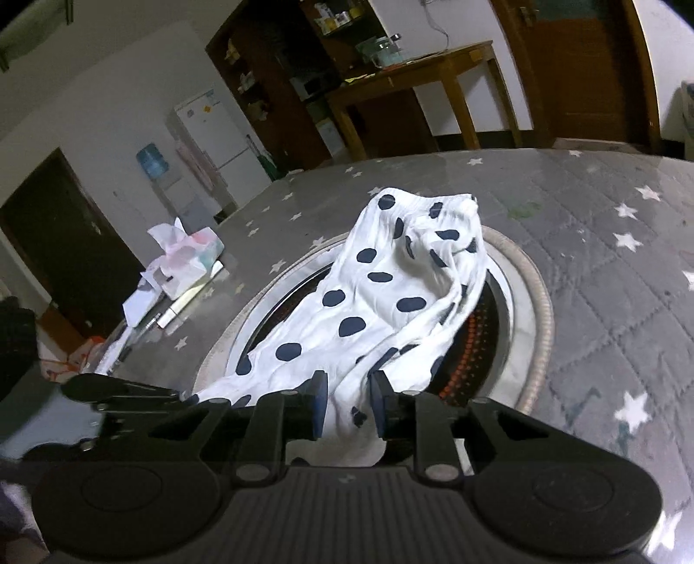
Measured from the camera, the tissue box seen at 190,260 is 424 mm away.
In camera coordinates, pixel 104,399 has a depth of 151 mm.
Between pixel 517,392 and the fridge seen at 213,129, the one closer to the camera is pixel 517,392.
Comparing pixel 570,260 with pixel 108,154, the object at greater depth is pixel 108,154.
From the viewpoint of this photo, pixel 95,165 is 2310 mm away.
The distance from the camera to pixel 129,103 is 2323 mm.
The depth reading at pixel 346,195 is 463 mm.
